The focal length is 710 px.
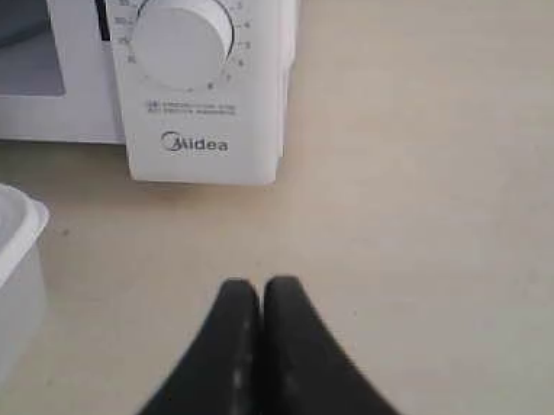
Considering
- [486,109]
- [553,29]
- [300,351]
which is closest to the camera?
[300,351]

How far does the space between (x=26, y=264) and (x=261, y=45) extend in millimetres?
150

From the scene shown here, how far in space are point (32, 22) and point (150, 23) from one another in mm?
193

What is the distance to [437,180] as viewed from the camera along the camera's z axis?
1.418ft

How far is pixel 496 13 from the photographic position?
1.998ft

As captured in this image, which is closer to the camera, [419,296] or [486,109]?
[419,296]

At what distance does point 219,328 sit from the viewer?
98 mm

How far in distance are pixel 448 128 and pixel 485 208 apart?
3.20 inches

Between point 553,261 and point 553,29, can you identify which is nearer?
point 553,261

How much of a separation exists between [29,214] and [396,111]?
0.887ft

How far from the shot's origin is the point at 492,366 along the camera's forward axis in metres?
0.33

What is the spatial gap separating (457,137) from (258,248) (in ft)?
0.54

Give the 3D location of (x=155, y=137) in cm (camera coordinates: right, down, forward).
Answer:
(-6.5, -3.8, 38.1)

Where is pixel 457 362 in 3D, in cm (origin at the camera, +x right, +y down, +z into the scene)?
(8.1, 6.9, 33.3)

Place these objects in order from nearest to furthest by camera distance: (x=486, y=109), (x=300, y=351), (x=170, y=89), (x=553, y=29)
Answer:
(x=300, y=351) < (x=170, y=89) < (x=486, y=109) < (x=553, y=29)

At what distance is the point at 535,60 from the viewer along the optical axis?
54.5 cm

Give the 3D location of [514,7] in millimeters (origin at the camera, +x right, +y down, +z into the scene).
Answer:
(207, -174, 619)

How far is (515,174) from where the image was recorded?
0.44 meters

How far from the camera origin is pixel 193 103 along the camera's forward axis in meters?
0.36

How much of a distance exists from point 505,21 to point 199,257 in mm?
369

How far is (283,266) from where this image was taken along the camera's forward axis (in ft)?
1.24

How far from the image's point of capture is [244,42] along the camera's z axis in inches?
13.35

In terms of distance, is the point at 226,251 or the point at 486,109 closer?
the point at 226,251
